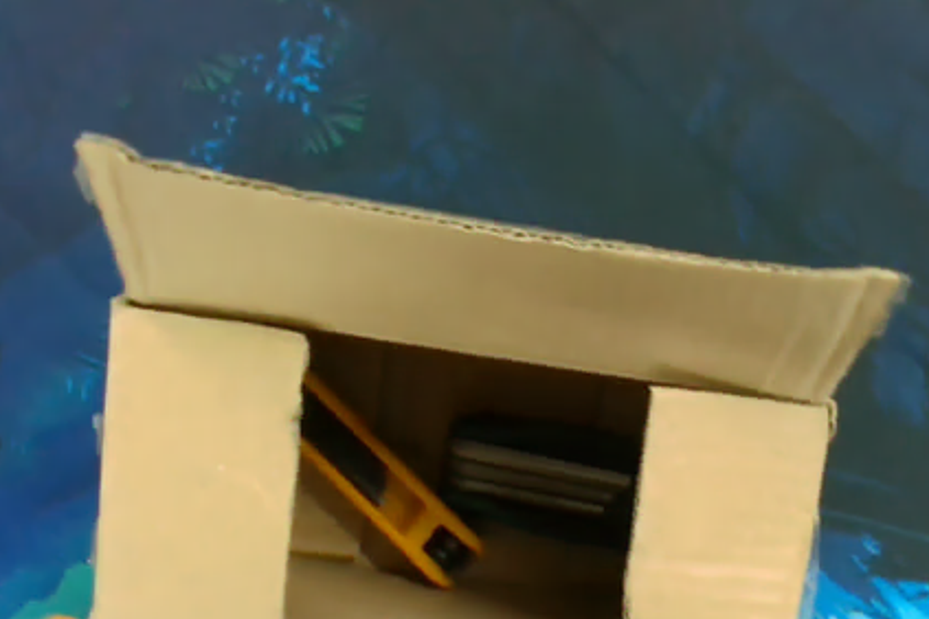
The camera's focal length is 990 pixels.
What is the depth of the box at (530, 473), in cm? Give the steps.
True size ≈ 20.7 cm
Opposite edges: (104, 462), (820, 482)
Size in pixels = √((820 - 104)² + (482 - 462)²) = 716 px
Distance from the camera = focal length × true size / size in pixels = 990 × 20.7 / 716 = 28.6 cm
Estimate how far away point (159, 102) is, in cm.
41.8
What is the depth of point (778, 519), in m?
0.290
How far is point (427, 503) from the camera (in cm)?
40.6
